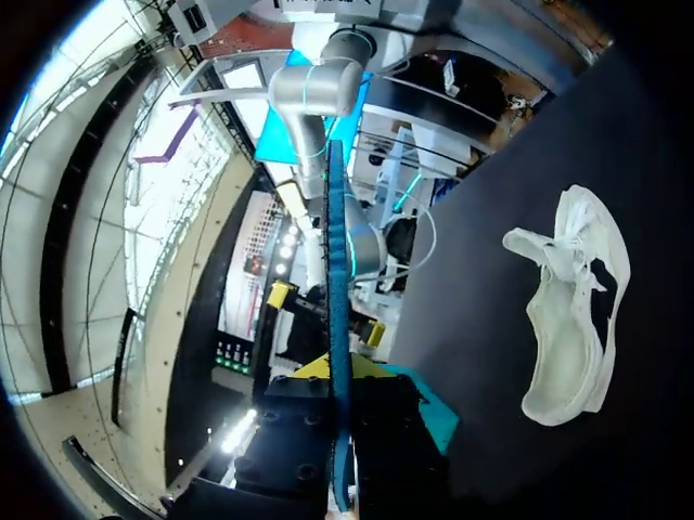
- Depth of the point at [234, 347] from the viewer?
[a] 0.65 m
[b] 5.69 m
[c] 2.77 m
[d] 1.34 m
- [b] 5.69 m
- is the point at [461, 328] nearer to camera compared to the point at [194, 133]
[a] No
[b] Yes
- [b] Yes
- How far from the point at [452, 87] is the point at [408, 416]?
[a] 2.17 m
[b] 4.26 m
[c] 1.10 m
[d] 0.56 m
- [a] 2.17 m
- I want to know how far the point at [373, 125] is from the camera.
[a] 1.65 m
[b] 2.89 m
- [b] 2.89 m
